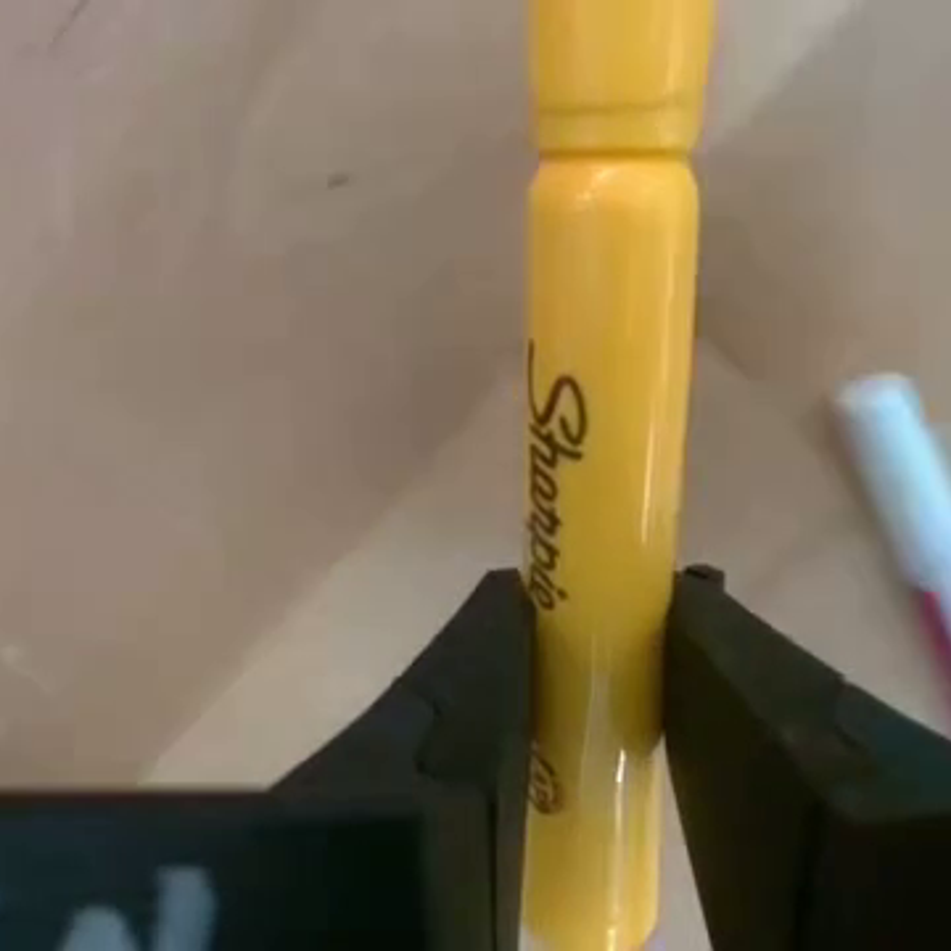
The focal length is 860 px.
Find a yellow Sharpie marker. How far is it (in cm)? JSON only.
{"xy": [616, 48], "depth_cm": 7.3}
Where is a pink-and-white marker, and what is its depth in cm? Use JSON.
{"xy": [899, 458], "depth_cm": 10.9}
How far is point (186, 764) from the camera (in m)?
0.125
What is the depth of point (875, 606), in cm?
11.9
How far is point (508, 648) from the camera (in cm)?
7.9
